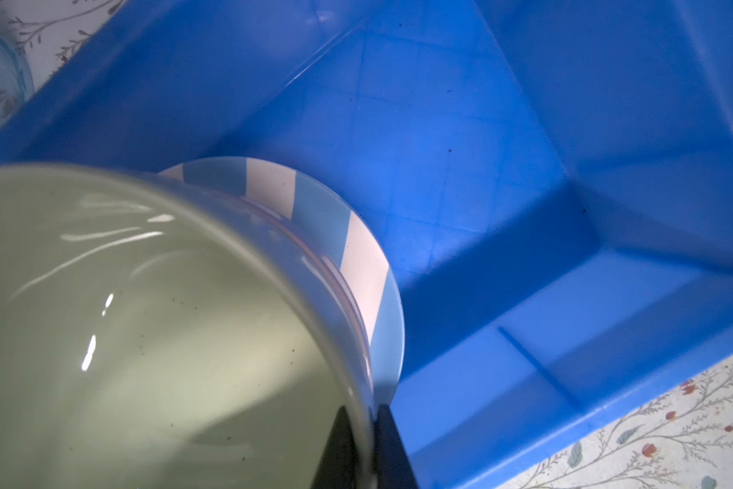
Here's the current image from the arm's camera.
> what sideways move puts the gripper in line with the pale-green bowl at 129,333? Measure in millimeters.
Left 96 millimeters.
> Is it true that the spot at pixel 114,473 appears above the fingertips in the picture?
No.
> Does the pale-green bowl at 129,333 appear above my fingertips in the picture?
Yes.
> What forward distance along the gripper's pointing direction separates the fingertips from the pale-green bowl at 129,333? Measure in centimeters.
Roughly 3 centimeters.
